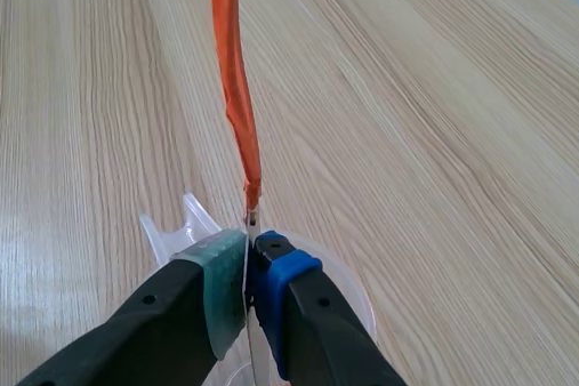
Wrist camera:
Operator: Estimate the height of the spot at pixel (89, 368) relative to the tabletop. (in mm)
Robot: Its height is 174 millimeters.
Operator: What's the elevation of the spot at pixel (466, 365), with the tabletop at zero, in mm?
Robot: Its height is 0 millimeters.
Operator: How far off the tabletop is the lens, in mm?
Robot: It's 240 millimeters up.
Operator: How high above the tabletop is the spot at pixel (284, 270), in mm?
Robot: Its height is 153 millimeters.
